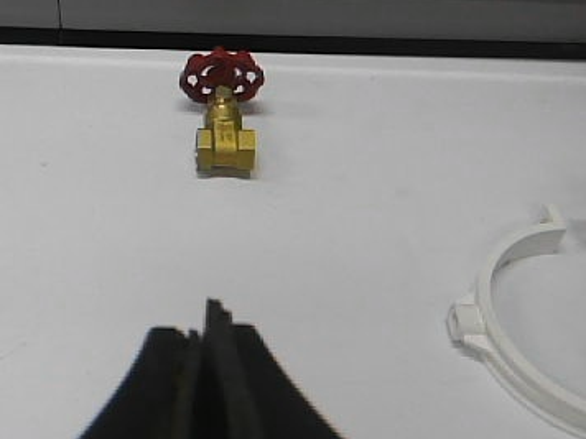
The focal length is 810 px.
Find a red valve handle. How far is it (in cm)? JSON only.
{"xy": [214, 69], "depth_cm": 49.0}
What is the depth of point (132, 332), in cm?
39.9
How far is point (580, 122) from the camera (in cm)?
52.8
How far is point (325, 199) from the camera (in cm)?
46.9
